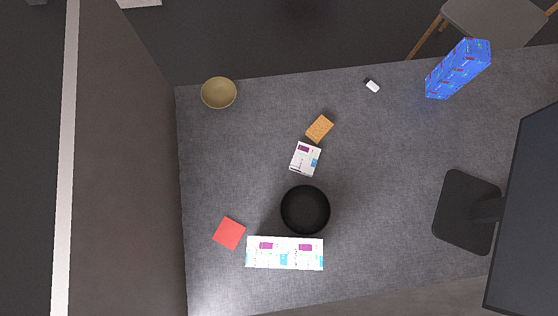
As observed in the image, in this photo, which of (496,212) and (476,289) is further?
(476,289)

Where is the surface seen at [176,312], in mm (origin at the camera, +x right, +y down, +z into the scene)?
(-256, 386, 739)

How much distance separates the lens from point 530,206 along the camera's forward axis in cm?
64.9

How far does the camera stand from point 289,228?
0.808 metres

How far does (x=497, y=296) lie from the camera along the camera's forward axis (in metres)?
0.637

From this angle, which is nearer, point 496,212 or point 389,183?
point 496,212

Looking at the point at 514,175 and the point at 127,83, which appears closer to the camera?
the point at 127,83

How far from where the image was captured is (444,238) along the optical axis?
2.758 ft

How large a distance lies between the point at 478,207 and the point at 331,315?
2.076ft

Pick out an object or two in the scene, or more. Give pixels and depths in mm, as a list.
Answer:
- box [319, 129]: 890 mm
- tile [229, 233]: 826 mm

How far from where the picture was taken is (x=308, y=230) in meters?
0.826

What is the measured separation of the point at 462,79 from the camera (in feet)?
2.810

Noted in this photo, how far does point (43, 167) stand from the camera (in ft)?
5.605

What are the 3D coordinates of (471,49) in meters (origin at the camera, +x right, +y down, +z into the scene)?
(0.510, -0.289, 0.782)

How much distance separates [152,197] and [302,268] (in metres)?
0.372

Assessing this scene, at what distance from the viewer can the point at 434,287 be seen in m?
1.282

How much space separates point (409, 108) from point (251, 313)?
0.778 metres

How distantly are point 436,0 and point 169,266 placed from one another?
2439 millimetres
